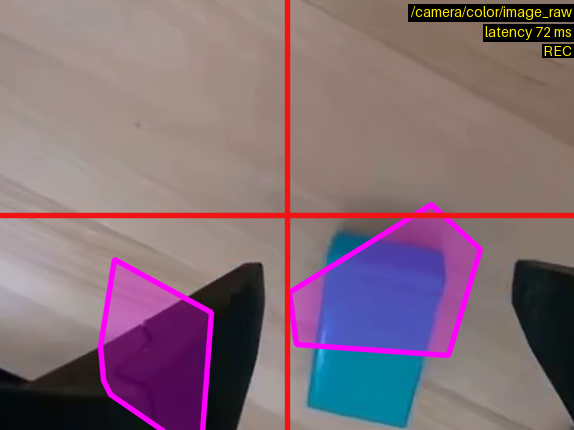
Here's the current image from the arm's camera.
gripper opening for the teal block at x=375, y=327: 3.4 cm
